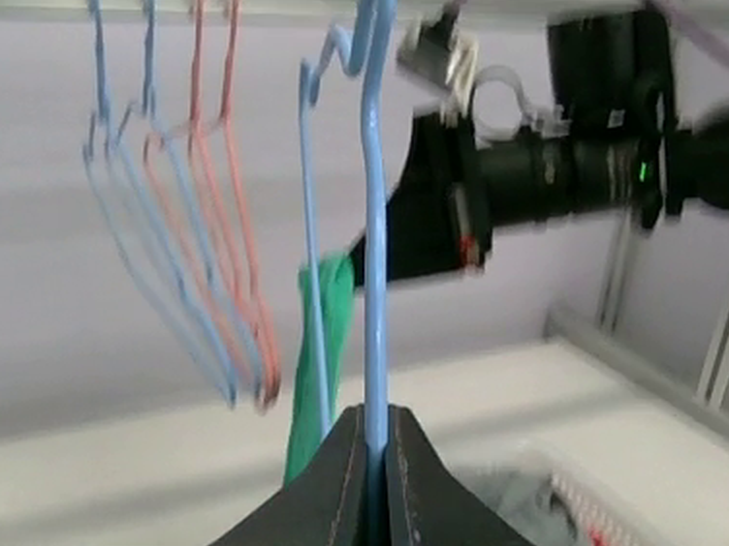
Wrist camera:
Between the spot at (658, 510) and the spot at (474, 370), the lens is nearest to the spot at (658, 510).
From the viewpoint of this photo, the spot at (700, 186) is 425 millimetres away.
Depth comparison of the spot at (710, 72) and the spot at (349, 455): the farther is the spot at (710, 72).
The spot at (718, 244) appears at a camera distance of 1064 millimetres.
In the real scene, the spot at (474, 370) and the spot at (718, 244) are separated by 388 millimetres, point to point.
